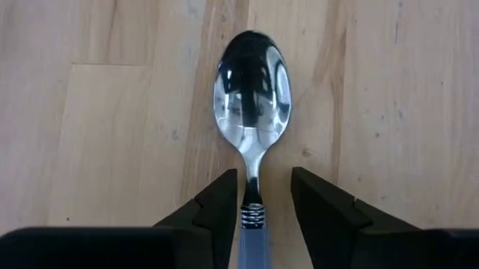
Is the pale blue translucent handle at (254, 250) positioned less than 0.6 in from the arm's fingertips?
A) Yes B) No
B
